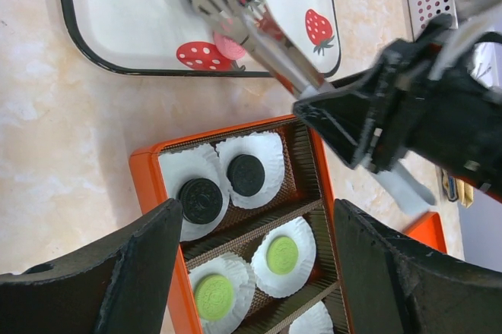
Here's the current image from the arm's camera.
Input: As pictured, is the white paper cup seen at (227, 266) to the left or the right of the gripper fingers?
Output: Left
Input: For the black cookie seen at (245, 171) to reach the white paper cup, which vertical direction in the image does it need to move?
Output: Down
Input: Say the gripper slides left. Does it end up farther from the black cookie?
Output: No
